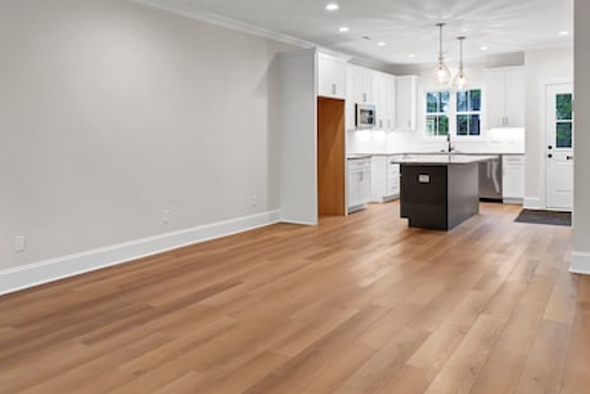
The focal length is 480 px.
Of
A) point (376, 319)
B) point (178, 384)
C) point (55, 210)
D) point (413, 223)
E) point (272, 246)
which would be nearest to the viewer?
point (178, 384)

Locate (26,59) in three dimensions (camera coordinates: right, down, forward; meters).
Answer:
(-2.36, -1.21, 3.99)

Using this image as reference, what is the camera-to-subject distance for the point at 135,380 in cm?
260

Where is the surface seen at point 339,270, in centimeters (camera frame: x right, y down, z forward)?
(42, 68, 470)

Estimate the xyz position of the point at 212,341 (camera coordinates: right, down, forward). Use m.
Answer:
(-0.53, 0.89, 3.10)

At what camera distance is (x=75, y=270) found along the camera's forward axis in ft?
15.0

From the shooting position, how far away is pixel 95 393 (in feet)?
8.13

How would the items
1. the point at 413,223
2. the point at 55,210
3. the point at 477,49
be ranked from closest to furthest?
the point at 55,210, the point at 413,223, the point at 477,49

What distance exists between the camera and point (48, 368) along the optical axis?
8.99ft

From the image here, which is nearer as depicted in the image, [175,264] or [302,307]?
[302,307]

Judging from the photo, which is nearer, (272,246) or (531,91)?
(272,246)

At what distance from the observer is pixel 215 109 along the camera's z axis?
19.8 feet

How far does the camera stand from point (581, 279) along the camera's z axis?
4.44 meters

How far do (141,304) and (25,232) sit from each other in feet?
4.37

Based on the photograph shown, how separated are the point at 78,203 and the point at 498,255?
4351 millimetres

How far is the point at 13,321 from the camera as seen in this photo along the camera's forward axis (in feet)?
11.2

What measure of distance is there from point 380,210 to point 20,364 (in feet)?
21.4

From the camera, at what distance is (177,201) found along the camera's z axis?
5602 mm

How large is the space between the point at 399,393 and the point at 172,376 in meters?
1.18

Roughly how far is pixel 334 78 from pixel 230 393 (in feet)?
19.1

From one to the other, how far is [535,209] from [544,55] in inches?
105

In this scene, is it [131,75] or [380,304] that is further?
[131,75]

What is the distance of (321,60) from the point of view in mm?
7054
